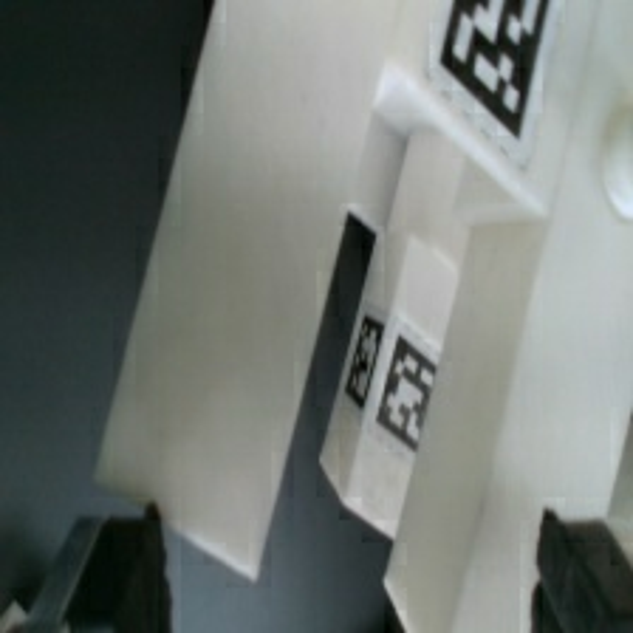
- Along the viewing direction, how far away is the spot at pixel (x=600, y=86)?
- About 14.1cm.
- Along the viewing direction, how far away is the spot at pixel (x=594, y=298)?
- About 14.4cm.
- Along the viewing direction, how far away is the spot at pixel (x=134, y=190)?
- About 19.6cm.
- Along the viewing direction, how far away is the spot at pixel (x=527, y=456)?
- About 14.0cm.
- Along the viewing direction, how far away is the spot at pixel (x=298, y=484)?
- About 23.7cm.
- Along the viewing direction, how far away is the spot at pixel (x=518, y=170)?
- About 13.9cm.
